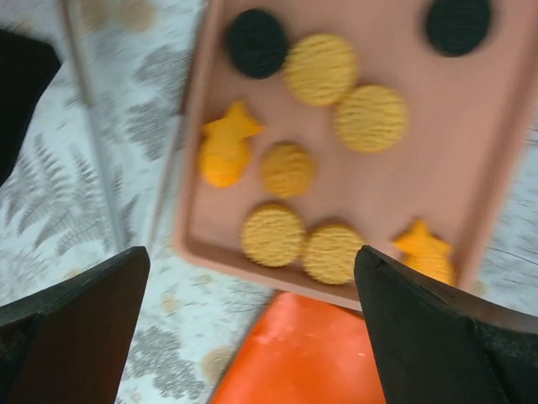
Q: For someone behind the camera facing the same way, is the pink tray located at (437, 178) on their left-hand side?
A: No
Q: Sorting by position in the frame with the highest in the image listed first, which of the black cookie located at (256, 38) or the orange cookie located at (288, 167) comes first?
A: The black cookie
